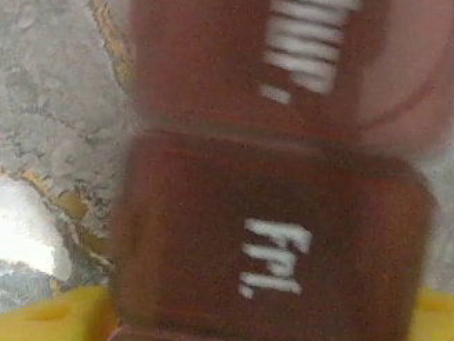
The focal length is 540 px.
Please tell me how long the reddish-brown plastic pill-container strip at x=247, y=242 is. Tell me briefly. Maybe 1.6 inches.
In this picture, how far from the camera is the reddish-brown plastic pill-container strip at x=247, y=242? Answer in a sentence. I'd estimate 2.6 inches.
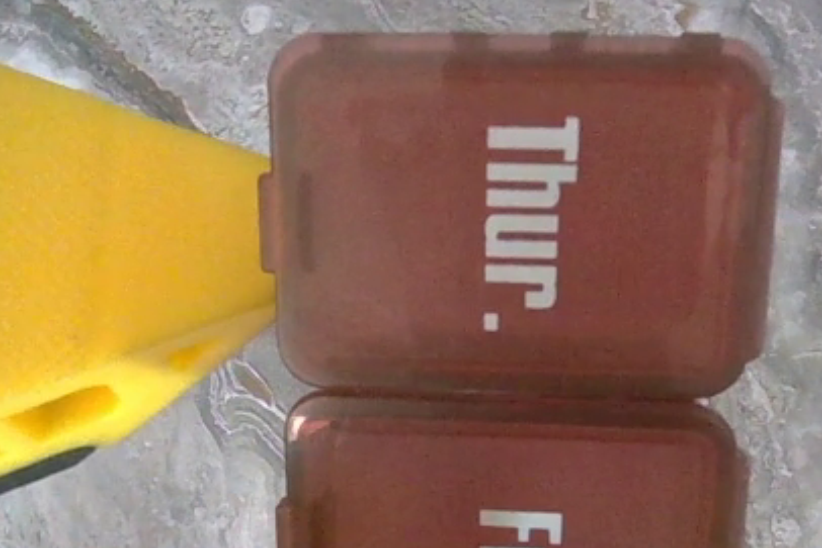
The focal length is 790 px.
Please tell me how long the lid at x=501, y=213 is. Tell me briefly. Maybe 1.6 inches.
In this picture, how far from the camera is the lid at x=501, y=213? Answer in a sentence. I'd estimate 2.4 inches.
